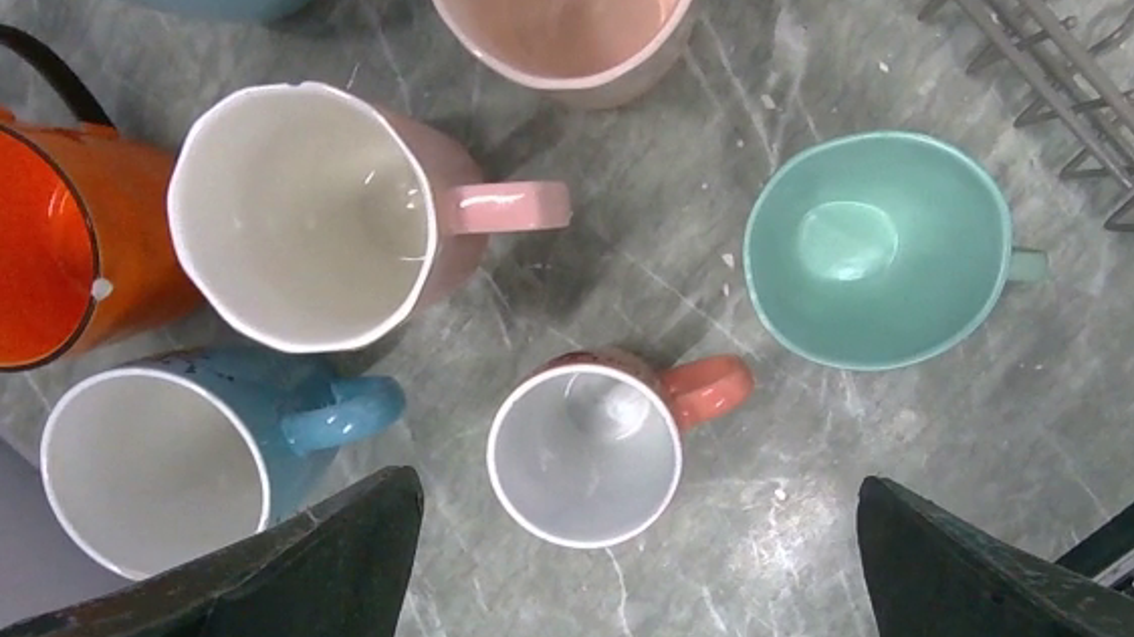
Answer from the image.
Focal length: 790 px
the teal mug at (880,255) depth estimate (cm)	34.0
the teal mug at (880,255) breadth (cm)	9.4
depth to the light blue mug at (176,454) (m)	0.328
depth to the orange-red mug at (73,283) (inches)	13.5
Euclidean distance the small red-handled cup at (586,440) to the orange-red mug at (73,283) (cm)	23.6
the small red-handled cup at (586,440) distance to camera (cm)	36.6
